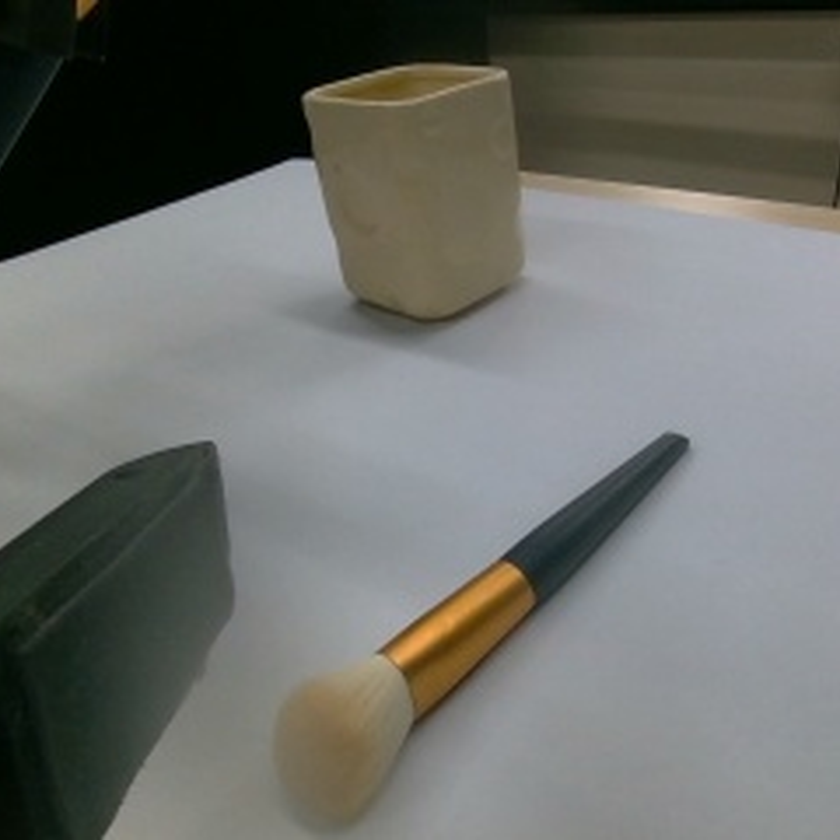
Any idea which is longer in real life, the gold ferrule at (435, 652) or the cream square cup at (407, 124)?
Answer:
cream square cup
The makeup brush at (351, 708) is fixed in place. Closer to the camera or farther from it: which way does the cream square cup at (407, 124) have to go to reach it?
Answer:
closer
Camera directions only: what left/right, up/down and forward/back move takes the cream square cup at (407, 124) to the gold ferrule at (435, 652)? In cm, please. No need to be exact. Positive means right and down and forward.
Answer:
[3, 19, -14]
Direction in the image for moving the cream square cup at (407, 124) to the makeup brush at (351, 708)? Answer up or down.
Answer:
down
